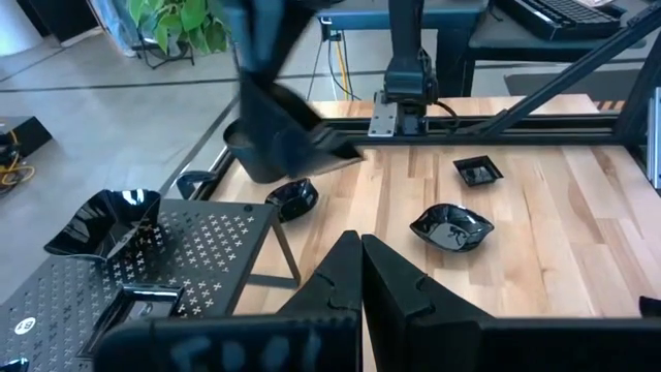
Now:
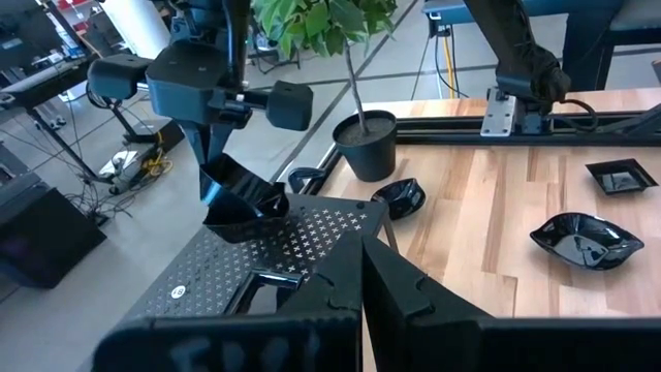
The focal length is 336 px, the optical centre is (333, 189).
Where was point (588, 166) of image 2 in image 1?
[455, 163]
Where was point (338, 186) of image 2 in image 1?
[231, 190]
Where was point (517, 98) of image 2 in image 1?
[398, 103]
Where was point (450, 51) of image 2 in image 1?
[343, 55]
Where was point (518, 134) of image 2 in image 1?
[400, 135]
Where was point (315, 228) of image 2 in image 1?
[200, 235]
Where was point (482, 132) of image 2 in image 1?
[370, 133]
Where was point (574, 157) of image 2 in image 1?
[445, 155]
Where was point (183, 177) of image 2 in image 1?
[52, 184]
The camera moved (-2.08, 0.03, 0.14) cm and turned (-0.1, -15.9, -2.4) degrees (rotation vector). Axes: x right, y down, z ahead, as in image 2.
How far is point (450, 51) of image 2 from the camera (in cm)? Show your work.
In image 1: (343, 55)
Lens distortion: small
With the camera's turn undone = (343, 55) rotated by (0.1, 15.9, 2.4) degrees = (446, 50)
Parallax in x = 446 - 450 = -4 px, too small to triangulate
Depth by eye: about 116.2 cm
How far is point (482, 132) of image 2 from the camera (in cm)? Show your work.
In image 1: (370, 133)
Lens distortion: small
With the camera's turn undone = (370, 133) rotated by (0.1, 15.9, 2.4) degrees = (473, 132)
Parallax in x = 473 - 482 = -9 px, too small to triangulate
Depth by eye: about 61.8 cm
